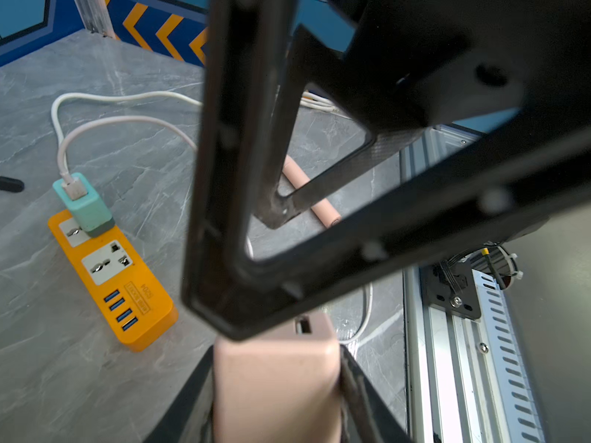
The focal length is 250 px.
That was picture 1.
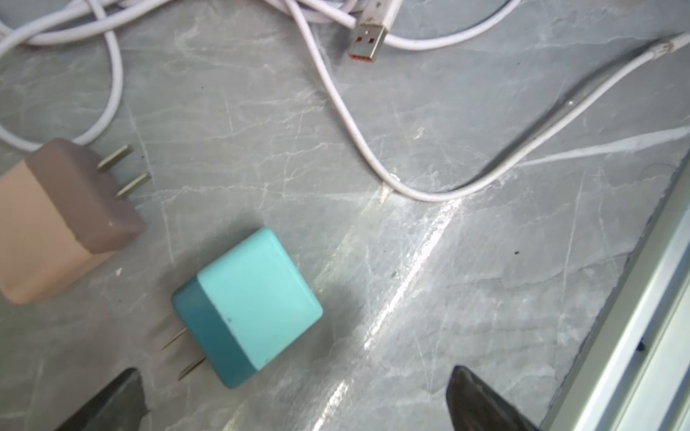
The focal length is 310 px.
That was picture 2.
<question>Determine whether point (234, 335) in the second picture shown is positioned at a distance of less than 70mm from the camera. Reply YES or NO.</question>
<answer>NO.</answer>
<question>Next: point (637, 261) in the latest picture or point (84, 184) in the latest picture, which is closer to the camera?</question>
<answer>Between point (637, 261) in the latest picture and point (84, 184) in the latest picture, the one that comes first in depth is point (84, 184) in the latest picture.</answer>
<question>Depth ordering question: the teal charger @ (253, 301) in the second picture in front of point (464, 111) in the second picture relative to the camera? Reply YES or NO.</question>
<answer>YES.</answer>
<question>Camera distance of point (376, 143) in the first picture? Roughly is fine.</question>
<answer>Relative to the camera, point (376, 143) in the first picture sits at a depth of 113mm.</answer>
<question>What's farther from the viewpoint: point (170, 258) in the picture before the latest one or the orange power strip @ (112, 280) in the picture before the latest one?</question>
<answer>Seen from the camera, of point (170, 258) in the picture before the latest one and the orange power strip @ (112, 280) in the picture before the latest one the further one is point (170, 258) in the picture before the latest one.</answer>
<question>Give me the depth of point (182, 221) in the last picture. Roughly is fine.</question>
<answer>The distance from the camera to point (182, 221) in the last picture comes out to 130mm.</answer>
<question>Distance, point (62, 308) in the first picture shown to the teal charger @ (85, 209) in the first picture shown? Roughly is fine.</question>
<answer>The straight-line distance between point (62, 308) in the first picture shown and the teal charger @ (85, 209) in the first picture shown is 98mm.</answer>
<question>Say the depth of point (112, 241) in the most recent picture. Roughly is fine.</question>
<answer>In camera coordinates, point (112, 241) in the most recent picture has a depth of 104mm.</answer>
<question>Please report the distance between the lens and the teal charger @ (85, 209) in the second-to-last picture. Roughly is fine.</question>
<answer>From the lens, the teal charger @ (85, 209) in the second-to-last picture is about 211mm away.</answer>
